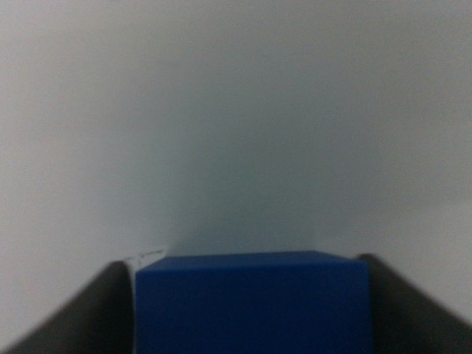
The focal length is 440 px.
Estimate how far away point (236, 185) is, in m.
0.154
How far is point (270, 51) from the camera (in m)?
0.160
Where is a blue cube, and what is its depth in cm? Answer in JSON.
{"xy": [257, 303], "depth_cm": 10.2}
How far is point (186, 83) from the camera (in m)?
0.158
